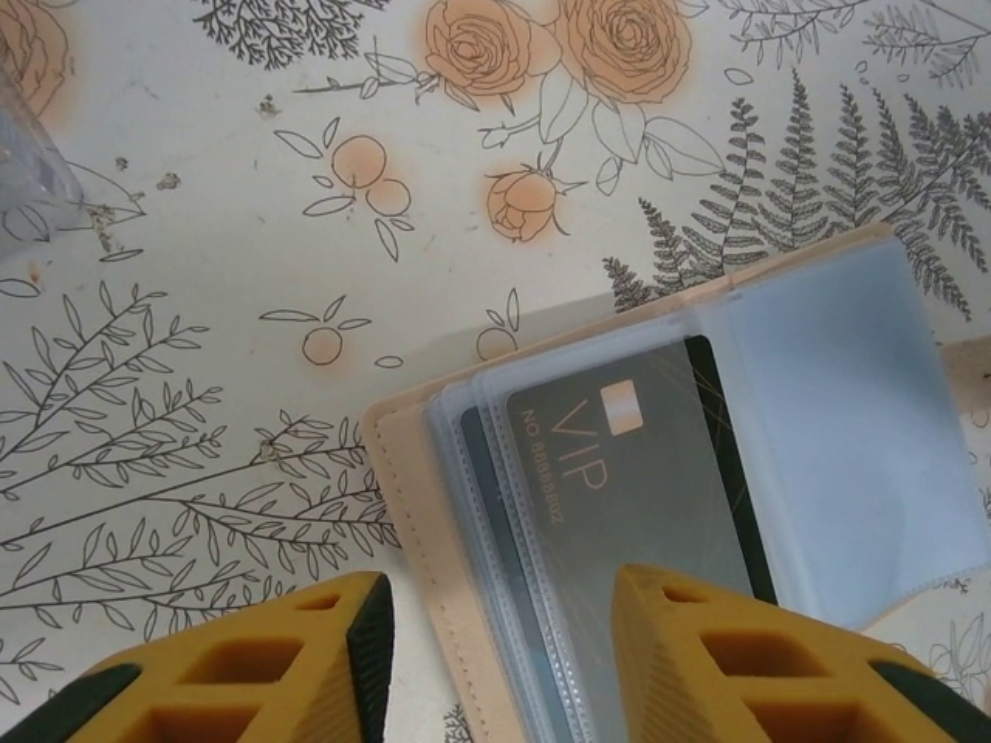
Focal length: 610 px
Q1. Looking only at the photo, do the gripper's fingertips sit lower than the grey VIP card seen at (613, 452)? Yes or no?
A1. yes

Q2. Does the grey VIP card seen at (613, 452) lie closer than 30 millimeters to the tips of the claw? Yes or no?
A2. no

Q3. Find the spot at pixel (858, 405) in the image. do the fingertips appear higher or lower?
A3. lower

